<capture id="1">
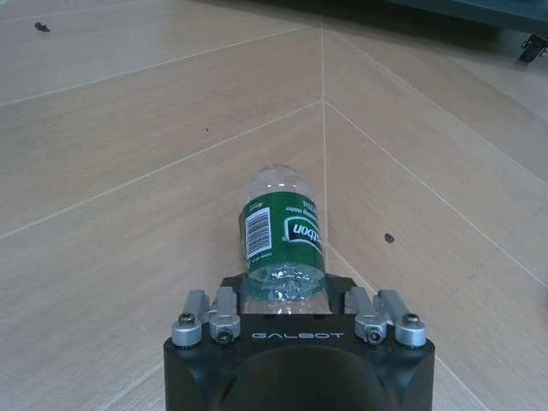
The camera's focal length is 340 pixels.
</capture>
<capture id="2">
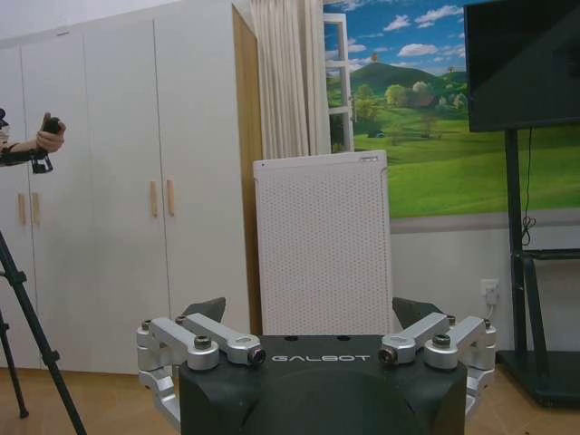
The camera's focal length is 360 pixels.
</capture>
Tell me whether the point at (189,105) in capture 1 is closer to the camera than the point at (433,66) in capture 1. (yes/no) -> yes
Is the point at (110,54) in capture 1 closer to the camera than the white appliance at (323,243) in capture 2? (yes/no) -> yes
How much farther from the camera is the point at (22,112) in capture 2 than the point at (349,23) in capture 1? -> 127.7 centimeters
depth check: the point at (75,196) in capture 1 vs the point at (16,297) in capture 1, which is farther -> the point at (75,196) in capture 1
